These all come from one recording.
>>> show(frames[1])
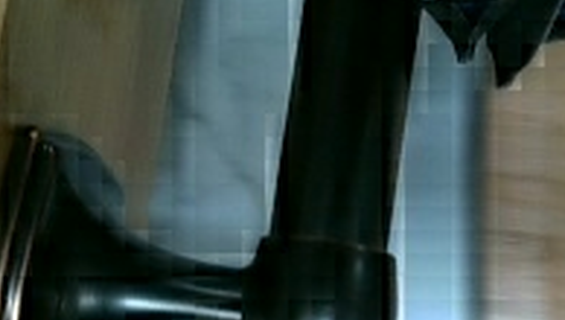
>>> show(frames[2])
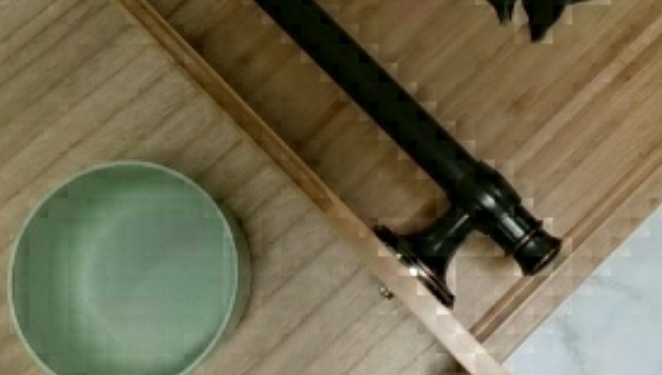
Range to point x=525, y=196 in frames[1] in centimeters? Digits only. 22.8
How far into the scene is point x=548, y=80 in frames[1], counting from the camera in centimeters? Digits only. 23.3
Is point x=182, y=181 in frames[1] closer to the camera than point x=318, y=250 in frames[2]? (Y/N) Y
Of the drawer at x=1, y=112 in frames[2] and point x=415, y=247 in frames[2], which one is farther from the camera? drawer at x=1, y=112 in frames[2]
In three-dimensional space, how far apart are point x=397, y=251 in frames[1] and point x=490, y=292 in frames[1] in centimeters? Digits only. 2.6
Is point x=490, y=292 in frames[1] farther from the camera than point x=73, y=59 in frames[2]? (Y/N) N
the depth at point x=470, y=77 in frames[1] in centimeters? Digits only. 23.6
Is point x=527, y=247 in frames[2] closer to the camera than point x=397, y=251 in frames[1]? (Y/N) N
